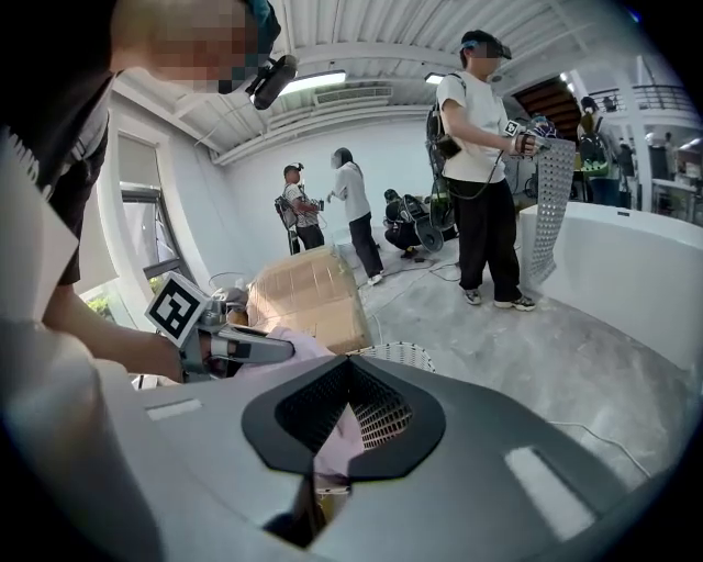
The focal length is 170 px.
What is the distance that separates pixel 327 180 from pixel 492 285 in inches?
114.03

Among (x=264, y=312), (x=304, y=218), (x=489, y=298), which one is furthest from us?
(x=304, y=218)

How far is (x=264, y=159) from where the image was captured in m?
2.44

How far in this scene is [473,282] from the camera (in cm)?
104.1

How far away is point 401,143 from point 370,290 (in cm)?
304.0

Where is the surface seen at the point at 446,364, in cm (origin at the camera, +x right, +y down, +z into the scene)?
(49.5, 46.4, 74.7)

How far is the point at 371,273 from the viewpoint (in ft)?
6.17

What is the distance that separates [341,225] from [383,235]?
0.80 m

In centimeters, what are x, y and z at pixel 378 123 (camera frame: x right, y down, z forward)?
(50.5, -295.5, 251.6)

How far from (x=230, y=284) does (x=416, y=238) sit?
2.48 metres

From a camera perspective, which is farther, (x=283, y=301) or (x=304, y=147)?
(x=304, y=147)

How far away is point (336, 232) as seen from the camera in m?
2.90

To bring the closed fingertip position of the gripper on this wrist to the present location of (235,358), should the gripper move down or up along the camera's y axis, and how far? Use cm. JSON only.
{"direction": "down", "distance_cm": 4.8}

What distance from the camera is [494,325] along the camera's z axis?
81.6cm

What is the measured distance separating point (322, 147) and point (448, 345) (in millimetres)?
3395

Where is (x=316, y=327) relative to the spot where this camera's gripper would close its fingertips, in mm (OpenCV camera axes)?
(-130, 145, 518)

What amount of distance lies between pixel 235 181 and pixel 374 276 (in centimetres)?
300.4

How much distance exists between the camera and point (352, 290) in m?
0.83

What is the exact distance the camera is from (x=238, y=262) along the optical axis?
2.25 metres

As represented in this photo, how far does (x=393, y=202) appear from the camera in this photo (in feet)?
6.71

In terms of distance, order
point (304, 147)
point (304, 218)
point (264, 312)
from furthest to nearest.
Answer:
point (304, 147), point (304, 218), point (264, 312)

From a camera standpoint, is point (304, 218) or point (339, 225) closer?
point (304, 218)

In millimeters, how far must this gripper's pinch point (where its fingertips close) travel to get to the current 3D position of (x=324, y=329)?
522

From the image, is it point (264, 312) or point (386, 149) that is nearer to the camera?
point (264, 312)

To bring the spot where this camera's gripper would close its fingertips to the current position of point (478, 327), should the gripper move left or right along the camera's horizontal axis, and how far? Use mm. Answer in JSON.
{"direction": "right", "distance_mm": 787}

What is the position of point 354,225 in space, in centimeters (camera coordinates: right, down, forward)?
(2.3, -55.2, 174.6)

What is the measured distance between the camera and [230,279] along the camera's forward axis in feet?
6.26
